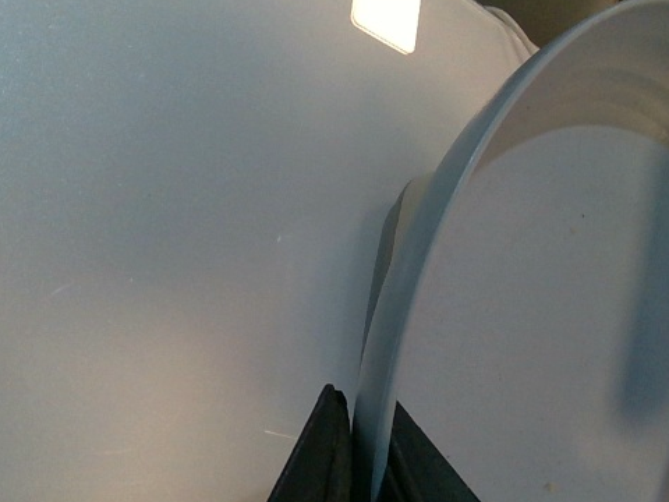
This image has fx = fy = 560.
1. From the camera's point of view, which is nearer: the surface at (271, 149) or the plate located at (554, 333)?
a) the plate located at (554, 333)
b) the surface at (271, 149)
a)
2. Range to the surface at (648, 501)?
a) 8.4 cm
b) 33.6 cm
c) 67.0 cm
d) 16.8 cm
d)
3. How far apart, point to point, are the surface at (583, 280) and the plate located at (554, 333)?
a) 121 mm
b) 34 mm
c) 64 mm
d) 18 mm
d)
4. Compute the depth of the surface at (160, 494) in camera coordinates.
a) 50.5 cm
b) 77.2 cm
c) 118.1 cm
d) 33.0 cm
d)
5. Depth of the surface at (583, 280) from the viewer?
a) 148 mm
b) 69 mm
a)
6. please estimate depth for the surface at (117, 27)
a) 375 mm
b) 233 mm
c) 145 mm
a)
